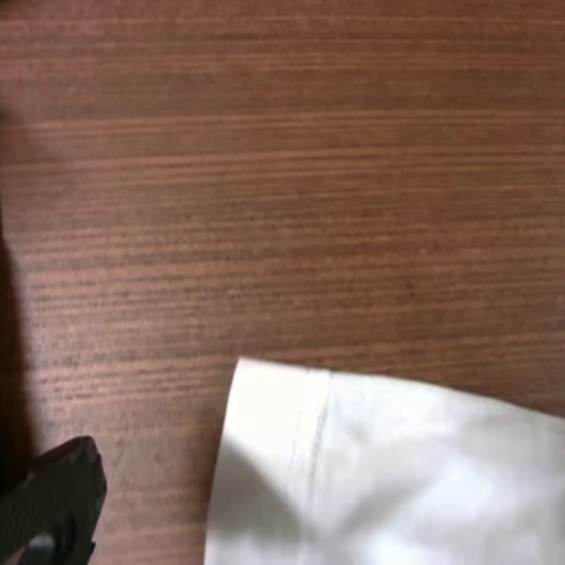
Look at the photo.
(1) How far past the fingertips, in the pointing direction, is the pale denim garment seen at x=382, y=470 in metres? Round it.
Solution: 0.03 m
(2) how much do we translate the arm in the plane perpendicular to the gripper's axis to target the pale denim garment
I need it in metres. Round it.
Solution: right: 0.01 m / down: 0.03 m
